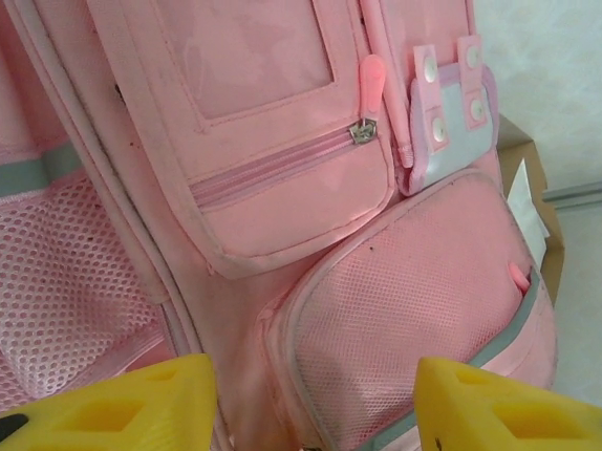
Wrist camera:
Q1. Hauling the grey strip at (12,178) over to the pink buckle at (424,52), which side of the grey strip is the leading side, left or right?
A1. Right

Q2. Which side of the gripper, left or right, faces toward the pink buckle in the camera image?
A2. Right

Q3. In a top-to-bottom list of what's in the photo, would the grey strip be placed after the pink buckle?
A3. Yes

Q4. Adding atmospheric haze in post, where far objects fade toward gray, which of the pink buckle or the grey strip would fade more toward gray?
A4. The pink buckle

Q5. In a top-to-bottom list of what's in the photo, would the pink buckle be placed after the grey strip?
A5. No

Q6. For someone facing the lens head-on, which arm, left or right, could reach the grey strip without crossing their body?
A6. Right

